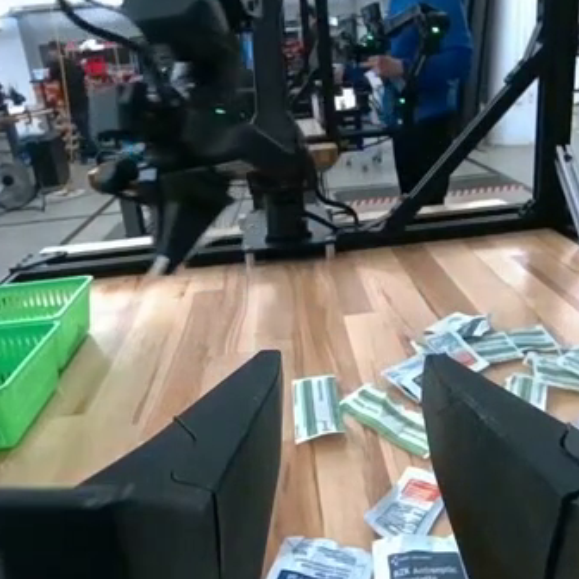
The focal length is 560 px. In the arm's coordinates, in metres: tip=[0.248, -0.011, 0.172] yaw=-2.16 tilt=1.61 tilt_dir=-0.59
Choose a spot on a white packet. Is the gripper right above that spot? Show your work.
White packet: at (405, 512)
Where the gripper would land: below the picture
Error right in the picture: about 0.024 m
Error up in the picture: about 0.167 m
Picture right, in the arm's axes = (cos(yaw), sin(yaw)) = (cos(-2.16), sin(-2.16)) = (-0.556, -0.831)
Picture up, in the arm's axes = (-sin(yaw), cos(yaw)) = (0.831, -0.556)
Move = error right * picture right + error up * picture up = 0.024 * (-0.556, -0.831) + 0.167 * (0.831, -0.556) = (0.125, -0.113) m
Target = tip + move = (0.248, -0.011) + (0.125, -0.113) = (0.373, -0.124) m
Distance to move = sqrt(0.125^2 + (-0.113)^2) = 0.169 m
Lined up (within 0.02 m)? 0.169 >= 0.02, so no
